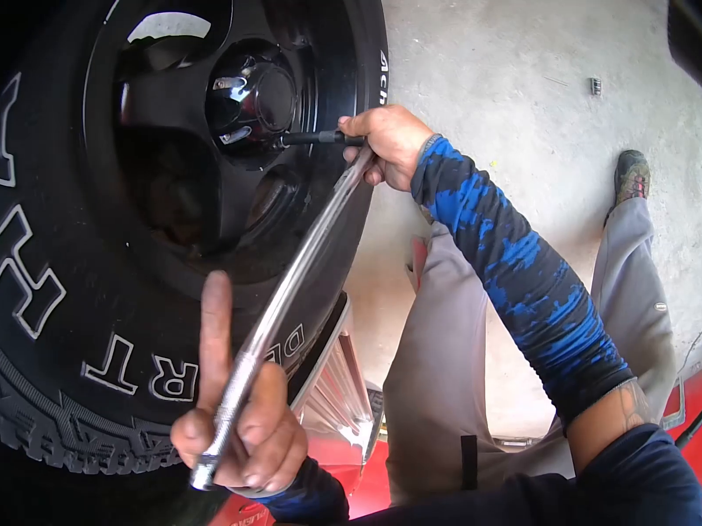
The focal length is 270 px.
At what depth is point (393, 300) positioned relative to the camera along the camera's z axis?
1074 mm

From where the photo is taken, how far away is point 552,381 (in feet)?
0.62

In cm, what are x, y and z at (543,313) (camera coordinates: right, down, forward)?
(17.0, 4.2, 19.2)

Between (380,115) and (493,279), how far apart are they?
7.31 inches

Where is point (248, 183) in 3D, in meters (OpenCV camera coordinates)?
(-0.119, -0.094, 0.290)

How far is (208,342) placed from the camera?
0.15 metres

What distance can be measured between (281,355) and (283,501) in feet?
0.53

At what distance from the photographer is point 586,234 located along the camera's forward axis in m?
0.56

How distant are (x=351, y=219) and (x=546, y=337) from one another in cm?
34.1

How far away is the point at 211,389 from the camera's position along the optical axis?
14.8 cm

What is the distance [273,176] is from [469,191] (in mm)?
334

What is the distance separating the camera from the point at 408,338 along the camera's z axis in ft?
1.62

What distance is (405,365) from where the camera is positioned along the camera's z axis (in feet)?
1.42

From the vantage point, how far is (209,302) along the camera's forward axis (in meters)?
0.15

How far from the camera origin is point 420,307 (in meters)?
0.54

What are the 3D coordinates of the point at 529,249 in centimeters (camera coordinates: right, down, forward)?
(15.3, -1.4, 19.6)
